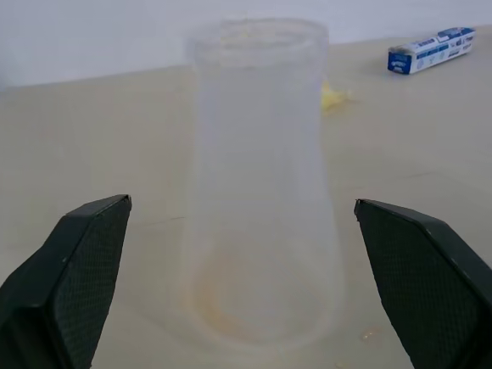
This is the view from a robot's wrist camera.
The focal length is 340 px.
Along the camera's viewing axis, the blue-white box seen at <413, 57> is 0.451m out.
The real-world width of the blue-white box seen at <413, 57> is close to 0.039m.
